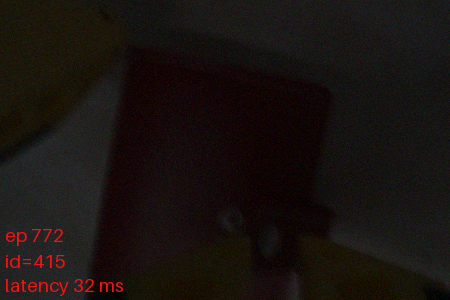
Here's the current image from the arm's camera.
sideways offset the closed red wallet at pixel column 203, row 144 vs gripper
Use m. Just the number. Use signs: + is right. -0.024
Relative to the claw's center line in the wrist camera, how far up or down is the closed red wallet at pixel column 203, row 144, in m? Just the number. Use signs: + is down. -0.015
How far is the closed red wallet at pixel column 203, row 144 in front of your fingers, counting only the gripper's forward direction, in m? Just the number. 0.032
